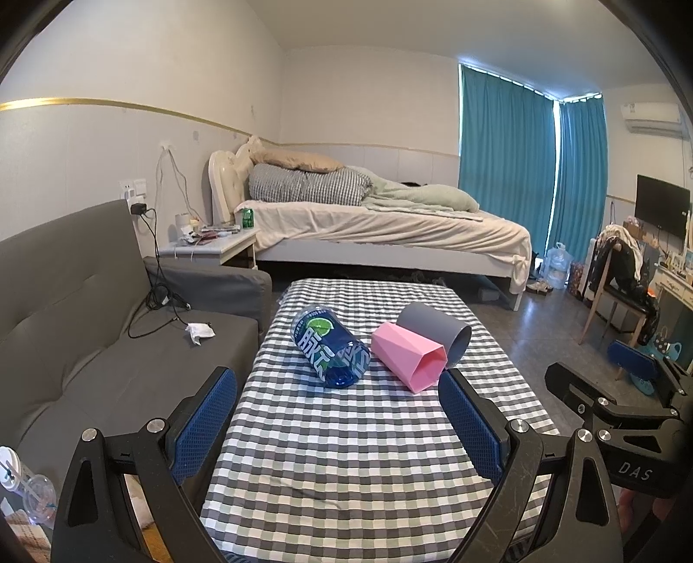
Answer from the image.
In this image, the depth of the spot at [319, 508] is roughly 0.18 metres.
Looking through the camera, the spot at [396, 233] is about 1.53 metres away.
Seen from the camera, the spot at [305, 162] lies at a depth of 1.73 metres.
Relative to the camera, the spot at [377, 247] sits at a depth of 1.55 metres.
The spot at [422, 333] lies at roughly 0.36 metres from the camera.
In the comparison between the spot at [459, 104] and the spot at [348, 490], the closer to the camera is the spot at [348, 490].
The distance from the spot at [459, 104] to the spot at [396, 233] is 2.37 metres.
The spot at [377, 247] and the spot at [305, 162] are 0.84 metres apart.
